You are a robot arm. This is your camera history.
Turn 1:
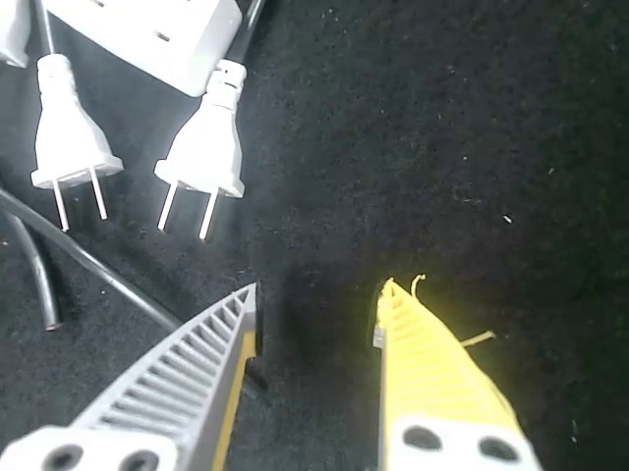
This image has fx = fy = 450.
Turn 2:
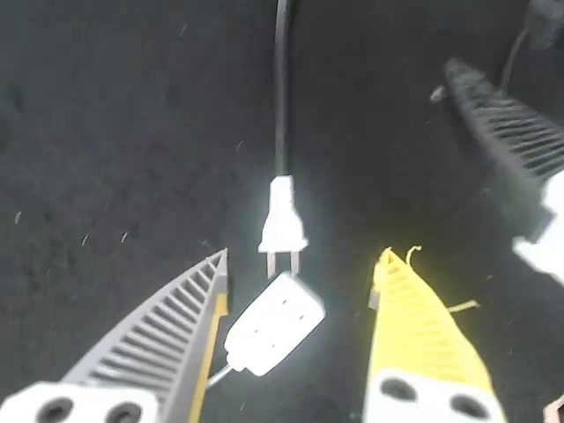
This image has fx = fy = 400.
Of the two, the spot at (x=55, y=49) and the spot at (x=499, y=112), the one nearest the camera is the spot at (x=499, y=112).
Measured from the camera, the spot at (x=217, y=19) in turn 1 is 123 mm away.
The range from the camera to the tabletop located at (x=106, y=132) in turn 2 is 227 mm.
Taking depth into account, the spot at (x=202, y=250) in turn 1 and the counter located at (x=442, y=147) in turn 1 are 76 mm apart.
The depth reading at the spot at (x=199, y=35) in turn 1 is 120 mm.
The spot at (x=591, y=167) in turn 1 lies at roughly 119 mm from the camera.
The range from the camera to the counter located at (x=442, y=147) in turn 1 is 126 mm.
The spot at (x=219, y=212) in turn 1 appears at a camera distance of 135 mm.
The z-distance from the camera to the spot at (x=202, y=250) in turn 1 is 137 mm.
